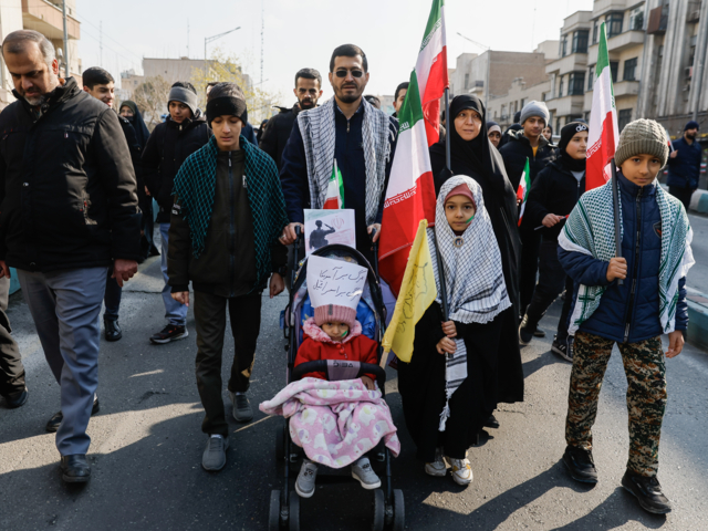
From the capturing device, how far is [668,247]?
290 cm

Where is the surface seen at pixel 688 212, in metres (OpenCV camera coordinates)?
(9.57, -1.50, 15.33)

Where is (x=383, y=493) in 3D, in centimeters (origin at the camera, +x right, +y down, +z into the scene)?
(14, 112, 266)

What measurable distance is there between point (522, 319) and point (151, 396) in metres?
3.53

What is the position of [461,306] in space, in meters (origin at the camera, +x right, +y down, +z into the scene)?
(0.62, 0.24, 3.09)

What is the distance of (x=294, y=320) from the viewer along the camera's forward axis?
3.15 meters

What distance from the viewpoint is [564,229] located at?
324 centimetres

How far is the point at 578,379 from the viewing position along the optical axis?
10.5ft

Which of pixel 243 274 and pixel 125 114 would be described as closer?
pixel 243 274

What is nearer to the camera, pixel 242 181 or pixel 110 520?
pixel 110 520

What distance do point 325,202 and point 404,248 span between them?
67cm

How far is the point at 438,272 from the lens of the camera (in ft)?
10.2

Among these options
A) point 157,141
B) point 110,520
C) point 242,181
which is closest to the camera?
point 110,520

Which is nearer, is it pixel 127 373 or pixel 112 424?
pixel 112 424

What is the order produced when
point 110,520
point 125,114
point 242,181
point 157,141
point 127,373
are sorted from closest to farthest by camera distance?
point 110,520 < point 242,181 < point 127,373 < point 157,141 < point 125,114

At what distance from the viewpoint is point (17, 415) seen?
384 centimetres

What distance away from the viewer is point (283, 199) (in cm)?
355

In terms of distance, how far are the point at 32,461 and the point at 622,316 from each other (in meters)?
3.52

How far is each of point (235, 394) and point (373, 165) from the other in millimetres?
1877

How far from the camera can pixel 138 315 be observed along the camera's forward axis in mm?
6075

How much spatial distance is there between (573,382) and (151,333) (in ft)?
13.4

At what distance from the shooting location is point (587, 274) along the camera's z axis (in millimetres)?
2970

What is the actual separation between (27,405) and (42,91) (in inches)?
89.2
